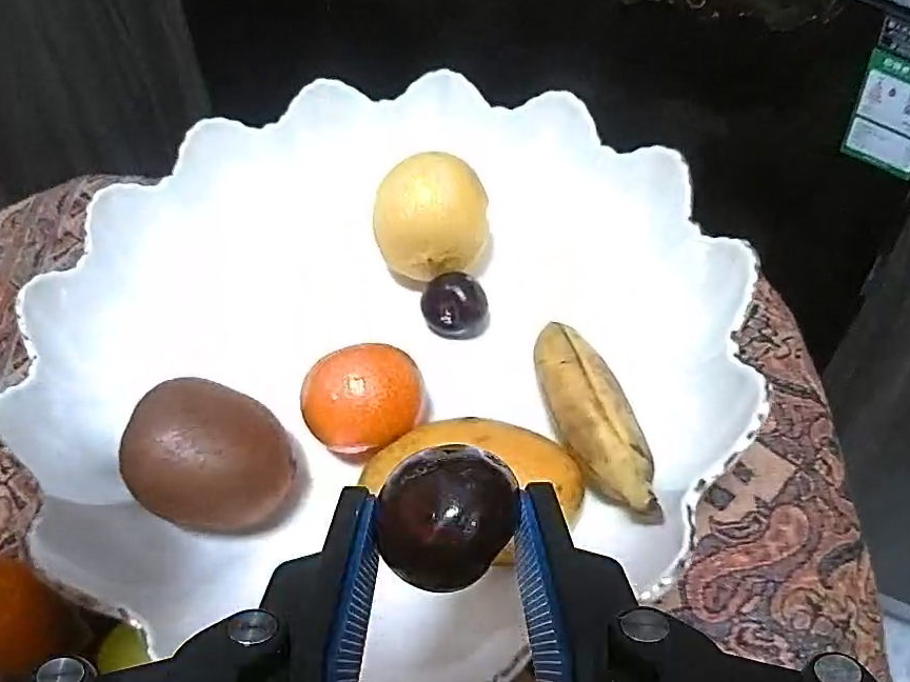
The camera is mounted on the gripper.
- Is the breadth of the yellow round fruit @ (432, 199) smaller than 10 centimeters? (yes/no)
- Yes
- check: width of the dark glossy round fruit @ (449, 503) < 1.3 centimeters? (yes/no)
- No
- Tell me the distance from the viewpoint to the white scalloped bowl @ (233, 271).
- 30.0 centimeters
